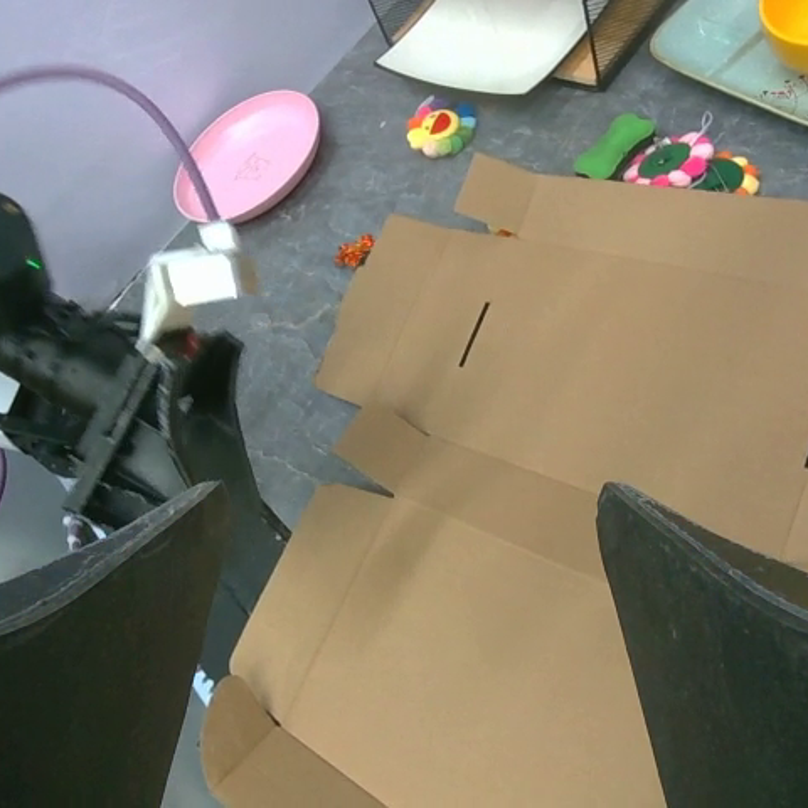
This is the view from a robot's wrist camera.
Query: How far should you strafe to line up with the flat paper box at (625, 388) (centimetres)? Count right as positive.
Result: +15.4
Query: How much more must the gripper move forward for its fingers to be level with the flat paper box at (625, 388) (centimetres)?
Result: 24.0
